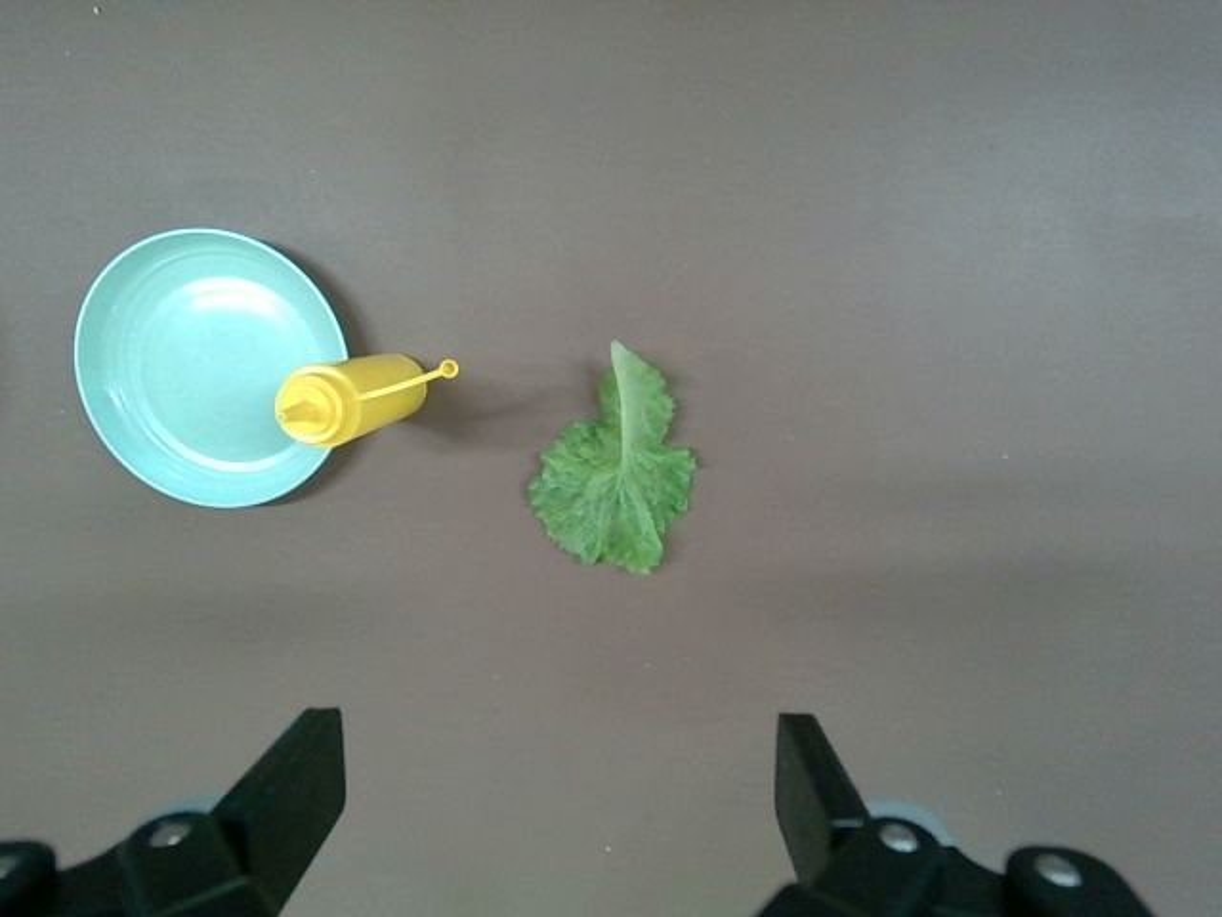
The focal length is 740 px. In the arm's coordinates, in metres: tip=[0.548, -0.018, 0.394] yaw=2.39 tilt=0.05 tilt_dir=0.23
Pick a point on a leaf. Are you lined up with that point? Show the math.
Leaf: pixel (608, 491)
Going straight down, the gripper lands at: (611, 459)
Error right in the picture ≈ -0.003 m
Error up in the picture ≈ -0.025 m
Picture right, in the arm's axes = (cos(yaw), sin(yaw)) = (cos(2.39), sin(2.39)) = (-0.731, 0.683)
Picture up, in the arm's axes = (-sin(yaw), cos(yaw)) = (-0.683, -0.731)
Move = error right * picture right + error up * picture up = -0.003 * (-0.731, 0.683) + (-0.025) * (-0.683, -0.731) = (0.019, 0.016) m
Target = tip + move = (0.548, -0.018) + (0.019, 0.016) = (0.567, -0.002) m
Distance to move = sqrt(0.019^2 + 0.016^2) = 0.025 m
Lined up (within 0.02 m)? 0.025 >= 0.02, so no
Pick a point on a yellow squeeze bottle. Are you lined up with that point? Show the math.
Yellow squeeze bottle: pixel (333, 402)
Going straight down, the gripper lands at: (611, 459)
Error right in the picture ≈ -0.147 m
Error up in the picture ≈ 0.055 m
Picture right, in the arm's axes = (cos(yaw), sin(yaw)) = (cos(2.39), sin(2.39)) = (-0.731, 0.683)
Picture up, in the arm's axes = (-sin(yaw), cos(yaw)) = (-0.683, -0.731)
Move = error right * picture right + error up * picture up = -0.147 * (-0.731, 0.683) + 0.055 * (-0.683, -0.731) = (0.070, -0.141) m
Target = tip + move = (0.548, -0.018) + (0.070, -0.141) = (0.618, -0.159) m
Distance to move = sqrt(0.070^2 + (-0.141)^2) = 0.157 m
Lined up (within 0.02 m)? 0.157 >= 0.02, so no
